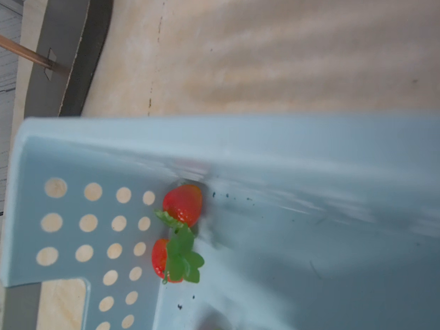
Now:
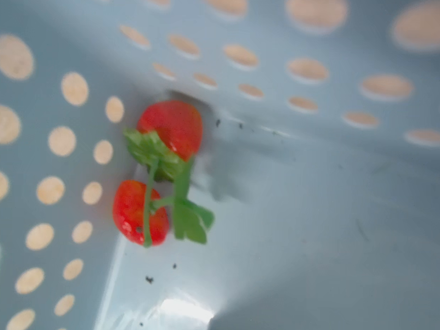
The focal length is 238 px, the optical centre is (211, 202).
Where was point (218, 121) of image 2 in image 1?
[214, 193]
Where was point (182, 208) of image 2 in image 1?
[193, 253]
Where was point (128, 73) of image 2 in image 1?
[159, 173]
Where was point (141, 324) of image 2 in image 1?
out of view
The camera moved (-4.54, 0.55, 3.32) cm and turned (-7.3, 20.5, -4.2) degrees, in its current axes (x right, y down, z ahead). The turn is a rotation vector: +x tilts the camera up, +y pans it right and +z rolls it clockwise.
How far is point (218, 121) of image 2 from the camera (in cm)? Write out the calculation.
Match in image 1: (214, 193)
Lens distortion: small, but non-square pixels can throw off triangulation
Estimated depth ≈ 9.0 cm
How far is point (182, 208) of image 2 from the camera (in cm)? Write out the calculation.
Match in image 1: (193, 253)
Lens distortion: small
With the camera's turn undone = (193, 253) rotated by (7.3, -20.5, 4.2) degrees = (99, 220)
Disparity in x = 99 - 182 = -83 px
Pixels from centre = 99 - 211 = -112 px
Depth = (focal length * move right - pixels from centre * move ahead) / disparity = (238 * (-4.54) - (-112) * 3.32) / (-83) = (-1080.52 - (-371.84)) / (-83) = -708.68 / (-83) = 8.5 cm
